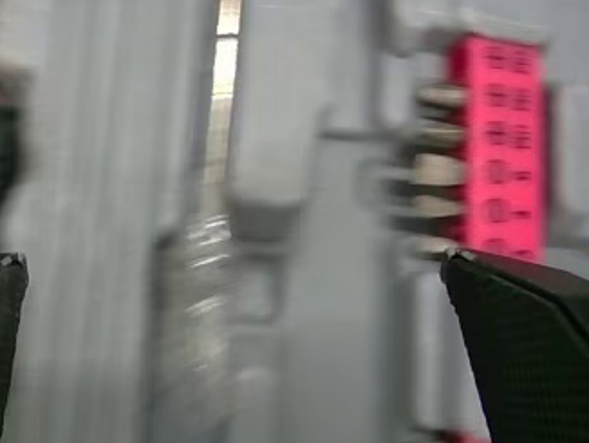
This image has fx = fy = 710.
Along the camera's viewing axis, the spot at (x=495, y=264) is 0.099 meters out.
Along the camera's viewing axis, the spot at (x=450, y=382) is 0.134 meters out.
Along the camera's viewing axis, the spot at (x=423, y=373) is 0.133 meters out.
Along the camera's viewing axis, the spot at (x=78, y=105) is 0.121 meters out.
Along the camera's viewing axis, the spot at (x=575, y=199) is 0.147 meters out.
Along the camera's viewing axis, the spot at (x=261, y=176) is 0.127 meters out.
